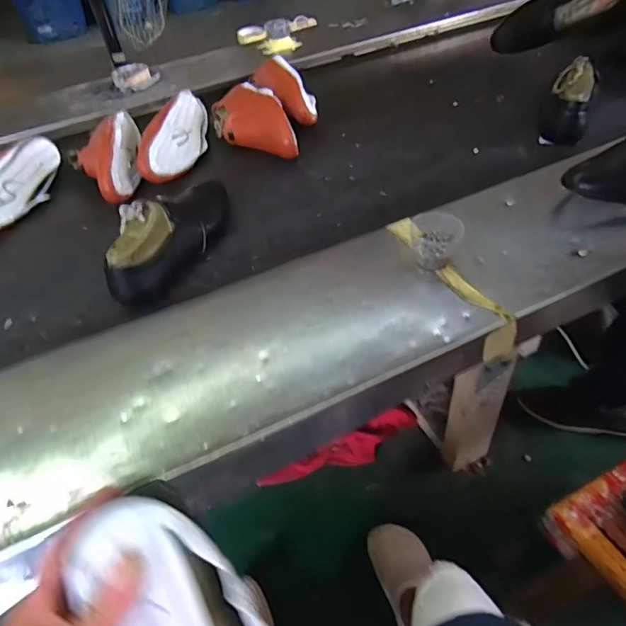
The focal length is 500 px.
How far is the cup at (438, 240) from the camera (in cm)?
63.2
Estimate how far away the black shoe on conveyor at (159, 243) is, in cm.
72.6
